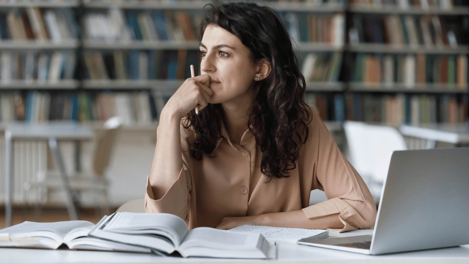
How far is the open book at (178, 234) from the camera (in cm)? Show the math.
Edge pixels: (102, 221), (268, 256)
Real span ~ 37.7 cm
Span in pixels = sqrt((268 - 102)**2 + (256 - 221)**2) = 170 px
Focal length ~ 1020 px
Distance from the camera = focal length * real span / span in pixels = 1020 * 37.7 / 170 = 226.2 cm
